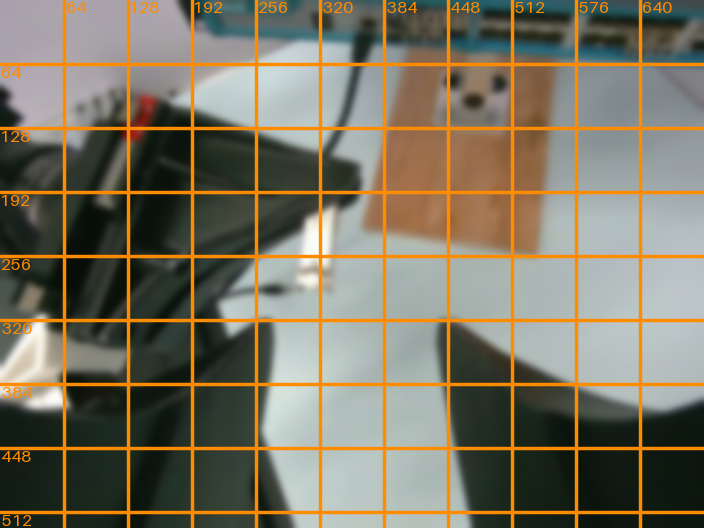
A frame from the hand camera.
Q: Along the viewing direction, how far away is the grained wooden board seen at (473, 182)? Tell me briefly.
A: Maybe 54.6 centimeters.
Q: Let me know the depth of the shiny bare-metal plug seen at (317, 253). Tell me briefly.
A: Roughly 18.4 centimeters.
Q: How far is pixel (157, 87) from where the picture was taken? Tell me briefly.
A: Roughly 73.7 centimeters.
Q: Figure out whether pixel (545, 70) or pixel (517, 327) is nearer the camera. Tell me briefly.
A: Pixel (517, 327), it seems.
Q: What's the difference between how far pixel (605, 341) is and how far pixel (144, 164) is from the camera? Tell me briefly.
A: Around 29.6 centimeters deeper.
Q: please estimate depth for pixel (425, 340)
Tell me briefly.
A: Looks like 50.6 centimeters.
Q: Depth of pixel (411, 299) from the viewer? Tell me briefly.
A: Pixel (411, 299) sits about 52.2 centimeters away.
